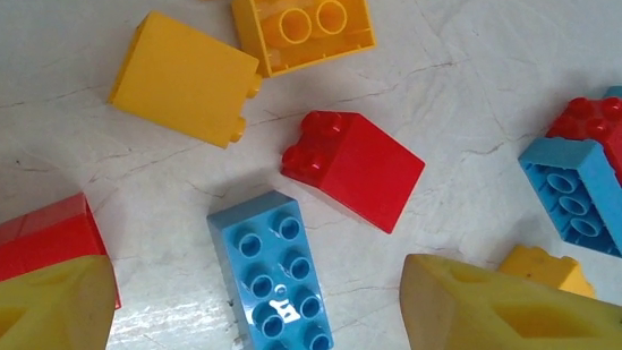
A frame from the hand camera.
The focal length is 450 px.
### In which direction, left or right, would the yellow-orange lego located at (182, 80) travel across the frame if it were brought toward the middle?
Right

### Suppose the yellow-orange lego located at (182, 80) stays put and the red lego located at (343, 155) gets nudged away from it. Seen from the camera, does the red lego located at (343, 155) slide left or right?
Right

